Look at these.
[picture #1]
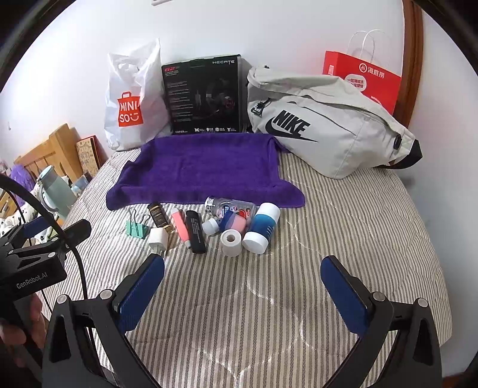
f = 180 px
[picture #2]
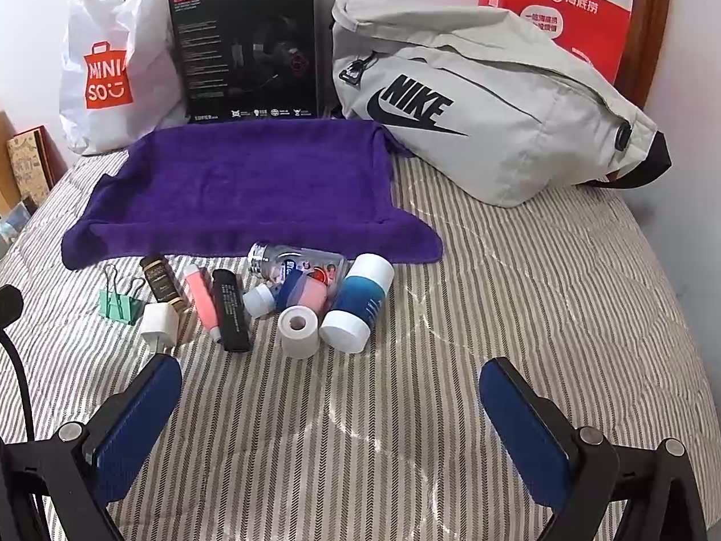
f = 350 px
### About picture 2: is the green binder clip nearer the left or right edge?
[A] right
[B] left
B

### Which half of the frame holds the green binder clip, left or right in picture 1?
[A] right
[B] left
B

